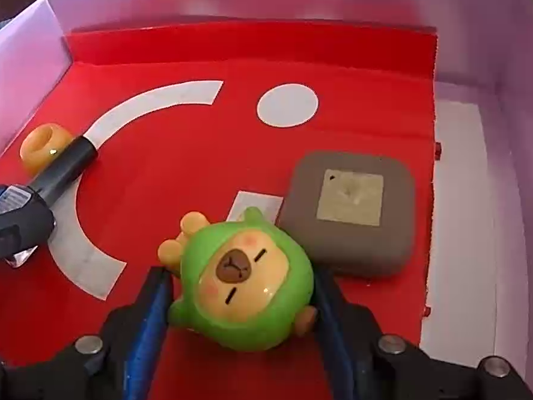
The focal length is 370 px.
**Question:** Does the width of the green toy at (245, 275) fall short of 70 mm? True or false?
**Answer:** True

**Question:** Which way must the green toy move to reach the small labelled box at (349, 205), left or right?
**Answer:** Right

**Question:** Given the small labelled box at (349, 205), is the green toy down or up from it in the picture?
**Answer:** Down

